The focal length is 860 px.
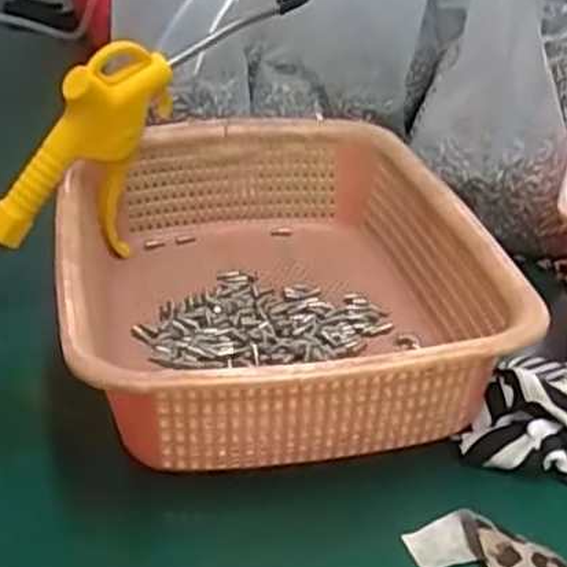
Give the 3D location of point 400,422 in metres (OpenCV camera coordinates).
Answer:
(0.053, 0.063, 0.382)

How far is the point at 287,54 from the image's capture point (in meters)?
0.728

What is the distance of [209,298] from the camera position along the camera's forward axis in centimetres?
52.0

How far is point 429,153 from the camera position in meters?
0.591

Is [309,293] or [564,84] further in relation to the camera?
[564,84]

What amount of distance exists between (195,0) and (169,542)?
40.6 cm

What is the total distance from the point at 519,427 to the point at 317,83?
1.249 feet

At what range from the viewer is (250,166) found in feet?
1.946

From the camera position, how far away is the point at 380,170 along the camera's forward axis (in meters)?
0.574

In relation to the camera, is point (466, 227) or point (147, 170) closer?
point (466, 227)

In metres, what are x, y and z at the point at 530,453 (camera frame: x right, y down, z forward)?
(0.116, 0.079, 0.394)

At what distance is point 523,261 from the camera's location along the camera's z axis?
0.598m

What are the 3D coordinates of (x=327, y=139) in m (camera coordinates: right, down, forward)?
(0.029, -0.095, 0.590)

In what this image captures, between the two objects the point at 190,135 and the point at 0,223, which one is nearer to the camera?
the point at 0,223

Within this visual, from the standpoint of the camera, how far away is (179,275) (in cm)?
58.2

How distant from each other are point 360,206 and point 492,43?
133 millimetres

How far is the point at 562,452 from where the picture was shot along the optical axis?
39.3cm

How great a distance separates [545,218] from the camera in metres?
0.576

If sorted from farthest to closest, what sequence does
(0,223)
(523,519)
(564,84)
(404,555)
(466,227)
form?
(564,84) → (0,223) → (466,227) → (523,519) → (404,555)

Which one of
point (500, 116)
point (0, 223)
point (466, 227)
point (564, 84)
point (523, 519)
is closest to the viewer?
point (523, 519)

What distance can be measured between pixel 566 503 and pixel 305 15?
445 millimetres

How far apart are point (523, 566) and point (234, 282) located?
27.0 cm

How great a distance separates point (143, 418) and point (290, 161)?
0.899 feet
